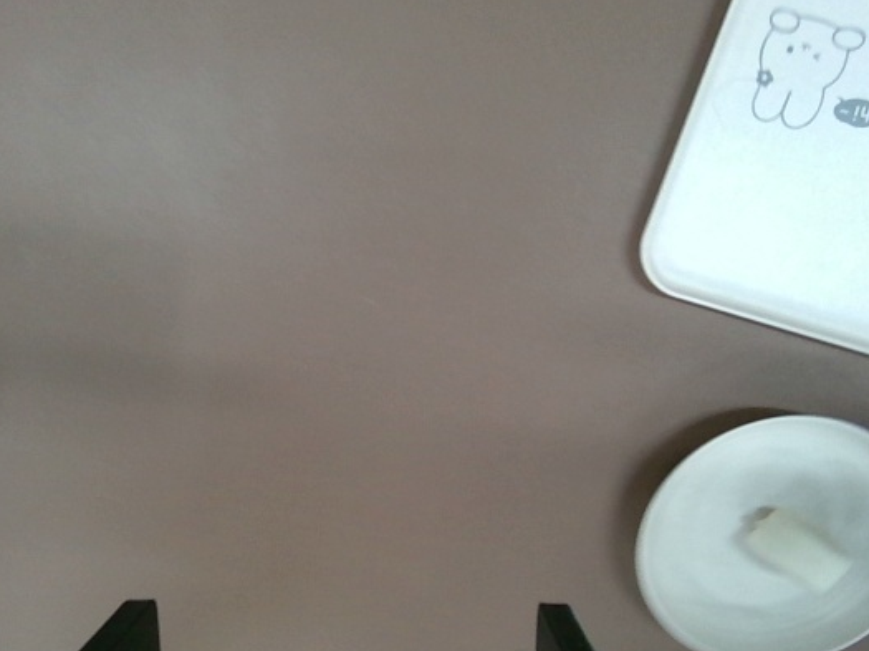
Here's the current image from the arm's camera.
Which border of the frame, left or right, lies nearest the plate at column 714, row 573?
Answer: right
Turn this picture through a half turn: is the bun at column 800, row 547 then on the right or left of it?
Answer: left
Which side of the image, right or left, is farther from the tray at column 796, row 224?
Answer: left
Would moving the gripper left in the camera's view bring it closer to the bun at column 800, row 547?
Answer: no
